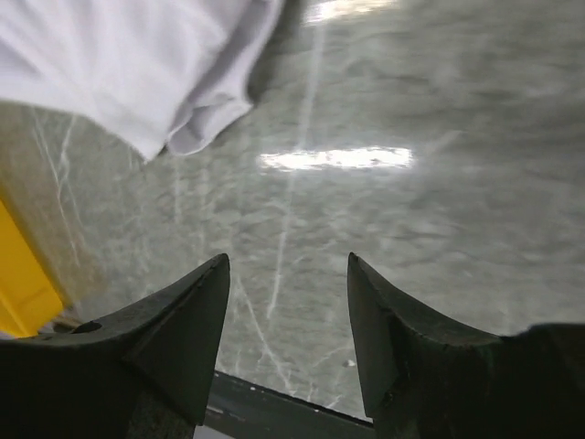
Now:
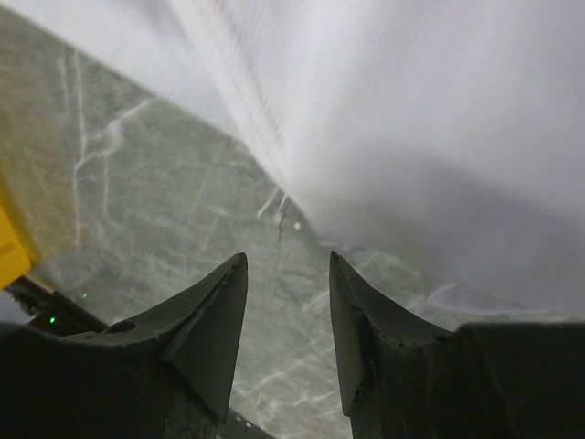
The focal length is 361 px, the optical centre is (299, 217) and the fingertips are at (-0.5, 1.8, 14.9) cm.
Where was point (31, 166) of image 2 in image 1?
[41, 213]
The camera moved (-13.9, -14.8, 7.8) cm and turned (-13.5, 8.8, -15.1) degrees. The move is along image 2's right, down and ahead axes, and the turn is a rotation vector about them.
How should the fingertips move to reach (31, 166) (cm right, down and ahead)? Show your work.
Same point in image 1: (41, 213)
Lens distortion: small
Without the rotation = (41, 213) rotated by (13.5, -8.8, 15.1) degrees = (-48, 29)
Disparity in y = 29 - 166 = -137 px
Pixels from centre = 29 - 217 = -188 px
Depth = (focal length · move down - pixels from centre · move ahead) / disparity = (361 · (-14.8) - (-188) · 7.8) / (-137) = (-5342.8 - (-1466.4)) / (-137) = -3876.4 / (-137) = 28.3 cm
Right of the camera ≈ -21.4 cm
Down from the camera ≈ -4.0 cm
From the fingertips = (right, down, depth) - fingertips = (-21.4, -4.0, 28.3) - (-0.5, 1.8, 14.9) = (-20.9, -5.8, 13.4) cm
If I closed now, would that point be between the fingertips? no
